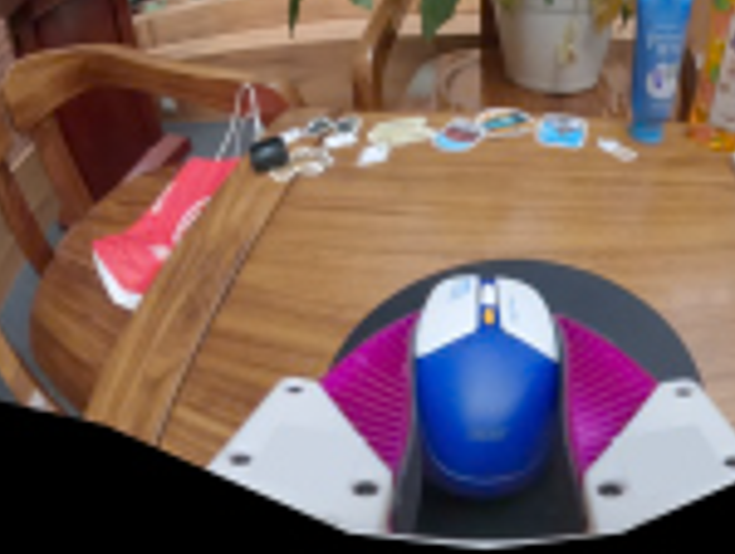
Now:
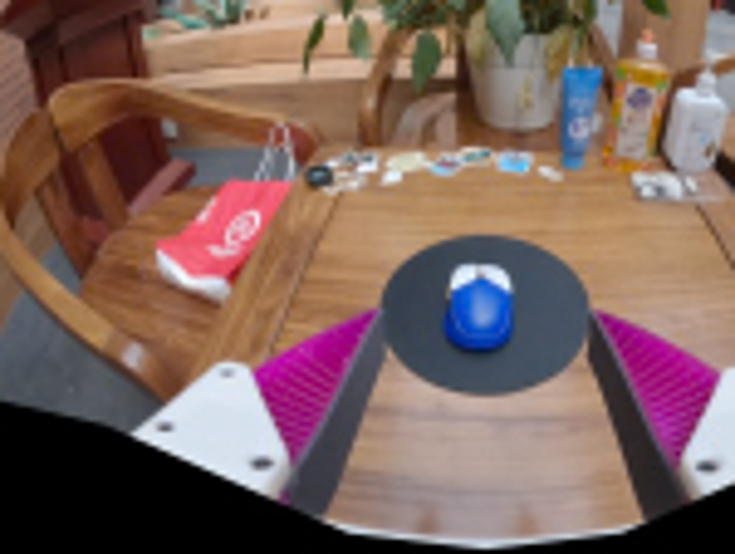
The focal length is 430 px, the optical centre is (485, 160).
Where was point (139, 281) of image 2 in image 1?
[87, 287]
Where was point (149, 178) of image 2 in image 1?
[139, 157]
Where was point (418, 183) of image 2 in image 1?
[413, 163]
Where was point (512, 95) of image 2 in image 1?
[549, 47]
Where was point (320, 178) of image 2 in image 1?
[270, 157]
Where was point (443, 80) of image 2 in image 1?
[464, 37]
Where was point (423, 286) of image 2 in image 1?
hidden
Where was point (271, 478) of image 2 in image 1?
on the gripper
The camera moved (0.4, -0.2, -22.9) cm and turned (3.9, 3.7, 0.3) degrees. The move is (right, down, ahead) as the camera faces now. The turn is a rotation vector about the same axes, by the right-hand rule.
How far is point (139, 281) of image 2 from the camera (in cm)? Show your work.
Match in image 1: (87, 287)
Lens distortion: too large to triangulate
Depth by eye ≈ 59.0 cm
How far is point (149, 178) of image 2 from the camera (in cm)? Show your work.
Match in image 1: (139, 157)
Lens distortion: too large to triangulate
Depth by eye ≈ 133.5 cm
